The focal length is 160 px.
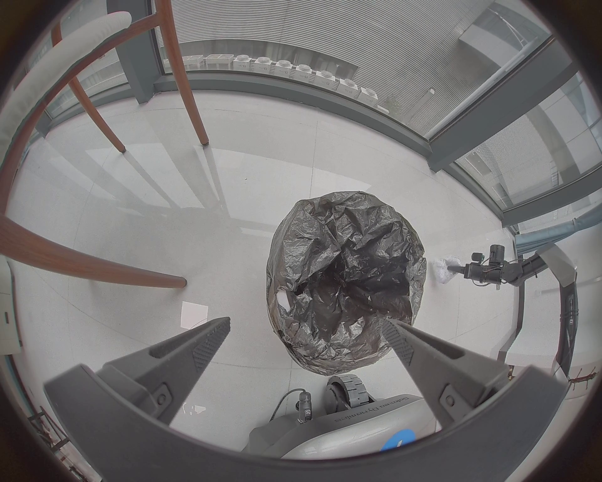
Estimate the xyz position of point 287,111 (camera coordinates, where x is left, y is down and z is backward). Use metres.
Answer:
(0.053, -0.481, -0.508)

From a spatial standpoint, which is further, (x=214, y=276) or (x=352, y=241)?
(x=214, y=276)

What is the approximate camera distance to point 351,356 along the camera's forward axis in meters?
0.165

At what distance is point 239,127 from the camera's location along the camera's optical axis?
44.4 centimetres

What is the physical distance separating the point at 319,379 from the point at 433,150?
107.4cm

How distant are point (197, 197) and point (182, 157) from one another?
0.497 ft

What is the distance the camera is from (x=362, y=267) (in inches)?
10.45

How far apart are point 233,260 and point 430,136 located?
1043 mm

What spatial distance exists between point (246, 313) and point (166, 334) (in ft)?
0.726

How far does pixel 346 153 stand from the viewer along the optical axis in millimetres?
525

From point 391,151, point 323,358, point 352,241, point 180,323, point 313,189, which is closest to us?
point 323,358

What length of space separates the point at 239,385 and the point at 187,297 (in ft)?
0.842

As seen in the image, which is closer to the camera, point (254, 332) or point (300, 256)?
point (300, 256)

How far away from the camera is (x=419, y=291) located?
0.666 feet

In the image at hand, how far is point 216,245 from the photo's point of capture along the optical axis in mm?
369

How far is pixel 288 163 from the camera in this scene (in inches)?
17.98

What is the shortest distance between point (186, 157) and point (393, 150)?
0.800 metres

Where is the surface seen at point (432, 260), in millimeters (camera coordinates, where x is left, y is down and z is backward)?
(-507, 80, -524)

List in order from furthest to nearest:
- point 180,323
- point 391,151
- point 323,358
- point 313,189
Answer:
1. point 391,151
2. point 313,189
3. point 180,323
4. point 323,358

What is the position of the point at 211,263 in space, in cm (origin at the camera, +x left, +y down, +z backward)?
(21.7, 5.5, -35.8)

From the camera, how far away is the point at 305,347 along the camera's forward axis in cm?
15.7

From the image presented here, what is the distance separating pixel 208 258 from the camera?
35.9cm

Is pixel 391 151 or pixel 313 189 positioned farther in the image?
pixel 391 151
